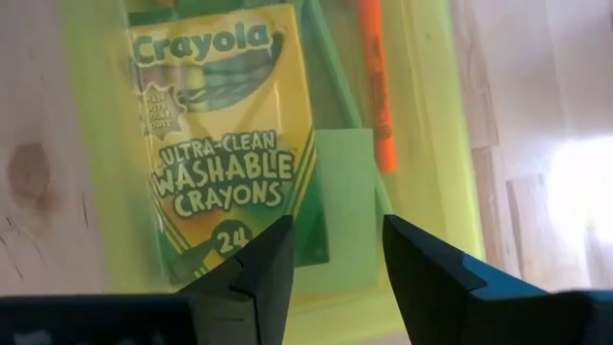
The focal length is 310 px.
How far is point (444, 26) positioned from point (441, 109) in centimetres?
4.7

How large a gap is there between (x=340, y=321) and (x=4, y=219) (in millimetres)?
165

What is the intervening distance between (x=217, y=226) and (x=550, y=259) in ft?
0.634

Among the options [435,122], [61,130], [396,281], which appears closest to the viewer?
[396,281]

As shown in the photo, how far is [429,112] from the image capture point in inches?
6.85

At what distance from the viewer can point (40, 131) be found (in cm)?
14.4

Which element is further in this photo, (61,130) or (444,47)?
(444,47)

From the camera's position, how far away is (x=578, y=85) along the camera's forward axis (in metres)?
0.189

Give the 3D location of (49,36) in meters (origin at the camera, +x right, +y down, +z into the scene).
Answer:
(-0.117, -0.062, 0.145)

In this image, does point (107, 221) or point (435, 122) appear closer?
point (107, 221)

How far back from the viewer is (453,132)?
0.176m

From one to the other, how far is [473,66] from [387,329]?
0.154 m

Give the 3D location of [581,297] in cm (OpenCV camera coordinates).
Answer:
(3.3, 1.5, 3.7)

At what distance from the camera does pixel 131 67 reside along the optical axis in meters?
0.149

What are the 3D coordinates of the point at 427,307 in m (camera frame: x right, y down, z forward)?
(0.029, 0.032, 0.074)

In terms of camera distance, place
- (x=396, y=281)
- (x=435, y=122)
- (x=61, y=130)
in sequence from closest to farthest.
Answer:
1. (x=396, y=281)
2. (x=61, y=130)
3. (x=435, y=122)

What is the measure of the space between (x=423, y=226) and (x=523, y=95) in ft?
0.321

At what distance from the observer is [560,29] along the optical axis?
0.187 meters

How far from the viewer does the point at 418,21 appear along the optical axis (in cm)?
17.3

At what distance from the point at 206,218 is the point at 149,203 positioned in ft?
0.094

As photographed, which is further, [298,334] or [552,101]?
[552,101]

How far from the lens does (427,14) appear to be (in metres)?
0.174

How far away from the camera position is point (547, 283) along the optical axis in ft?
0.607
